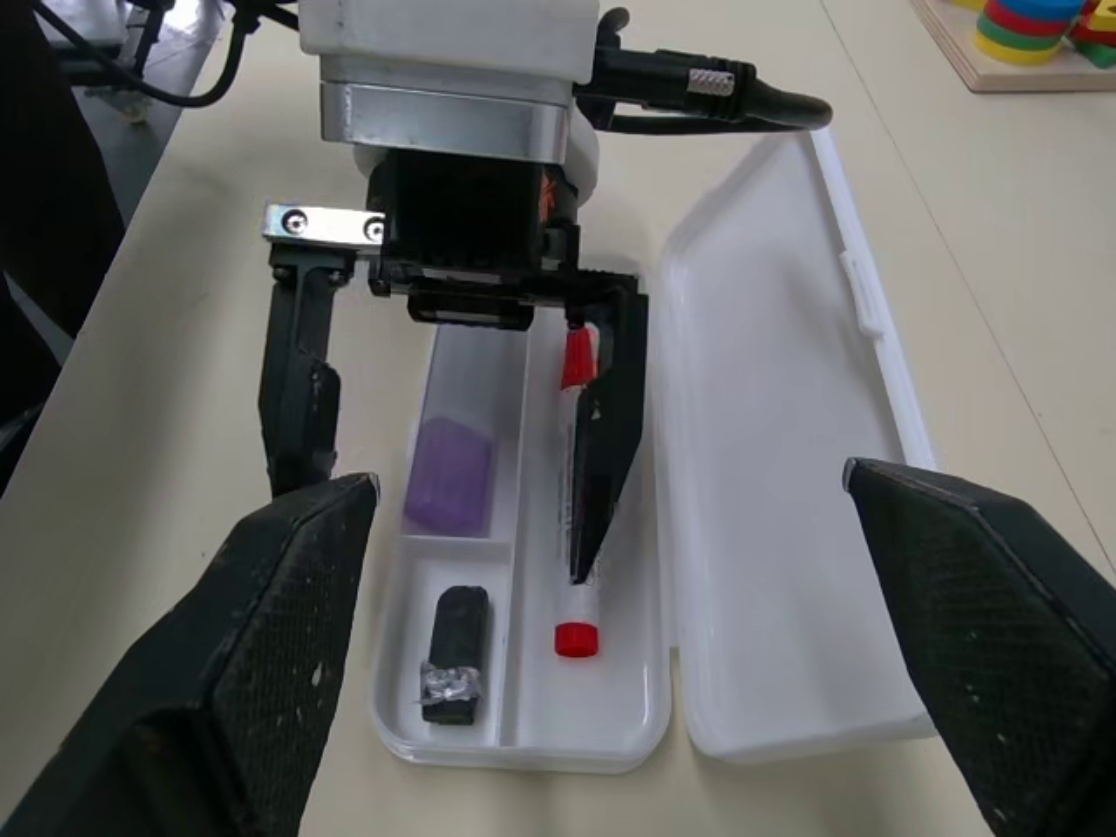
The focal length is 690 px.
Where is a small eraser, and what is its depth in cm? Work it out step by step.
Pixel: (457, 647)
Edge pixels: (446, 723), (461, 586)
Apparent size = √((461 - 446)² + (723 - 586)²) = 138 px
True size ≈ 4.1 cm
Distance from the camera = focal length × true size / apparent size = 690 × 4.1 / 138 = 20.5 cm
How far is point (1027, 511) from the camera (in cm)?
7.3
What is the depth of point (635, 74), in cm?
15.5
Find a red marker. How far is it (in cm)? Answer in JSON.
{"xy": [578, 611], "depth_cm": 21.4}
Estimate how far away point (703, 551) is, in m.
0.213
